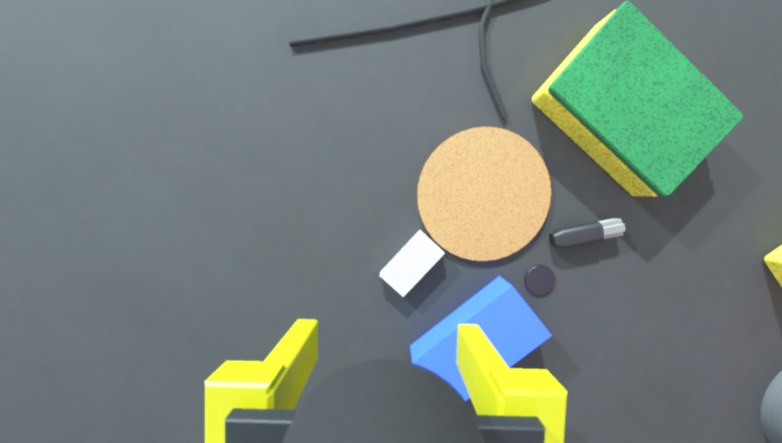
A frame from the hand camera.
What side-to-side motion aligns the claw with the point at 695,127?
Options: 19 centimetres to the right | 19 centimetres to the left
19 centimetres to the right

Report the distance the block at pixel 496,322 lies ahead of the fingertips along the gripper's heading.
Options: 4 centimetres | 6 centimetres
4 centimetres

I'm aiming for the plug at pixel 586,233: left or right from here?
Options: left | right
right

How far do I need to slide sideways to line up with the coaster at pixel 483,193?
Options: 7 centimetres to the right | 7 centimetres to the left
7 centimetres to the right

